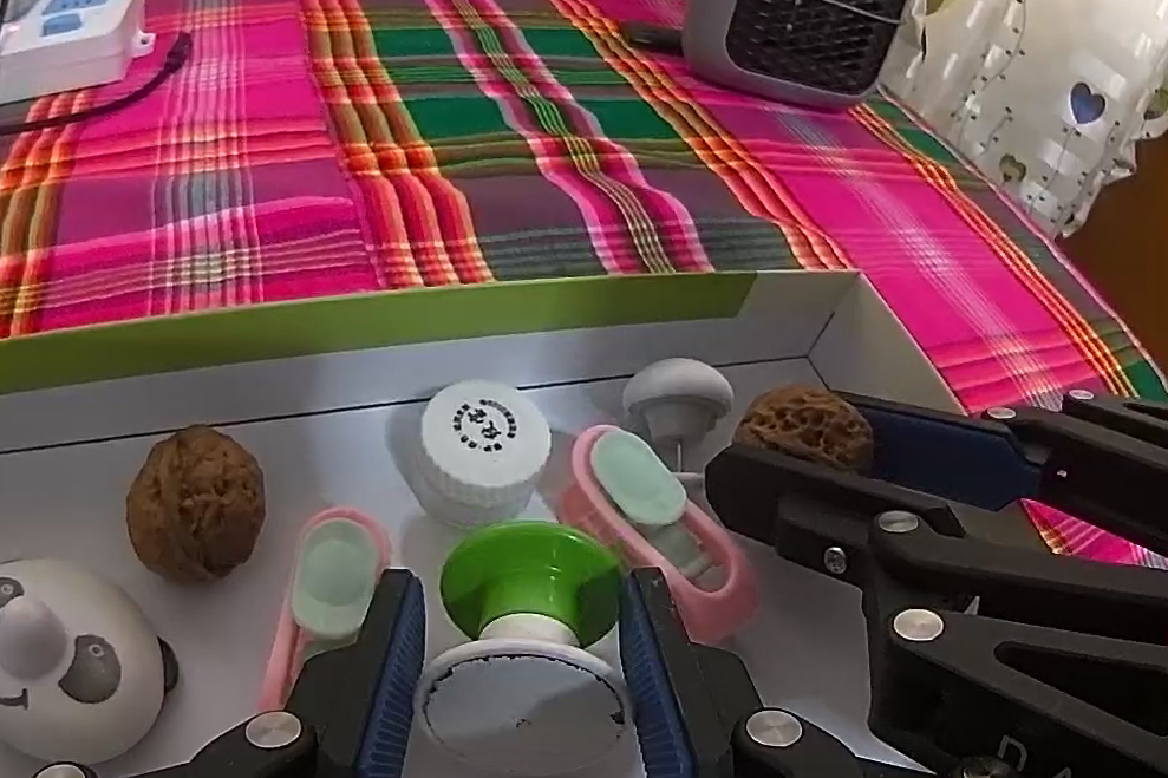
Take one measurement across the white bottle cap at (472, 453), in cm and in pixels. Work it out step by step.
Real size ≈ 2.5 cm
Edges: (419, 445), (544, 465)
Size in the image = √((544 - 419)² + (465 - 445)²) = 127 px
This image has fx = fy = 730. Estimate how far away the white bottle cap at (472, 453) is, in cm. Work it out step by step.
Depth = focal length × real size / size in the image = 730 × 2.5 / 127 = 14.4 cm
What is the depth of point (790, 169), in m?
0.288
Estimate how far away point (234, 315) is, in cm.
13.3
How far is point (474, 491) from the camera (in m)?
0.139
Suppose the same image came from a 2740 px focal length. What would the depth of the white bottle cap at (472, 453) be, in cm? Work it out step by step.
Depth = focal length × real size / size in the image = 2740 × 2.5 / 127 = 53.9 cm
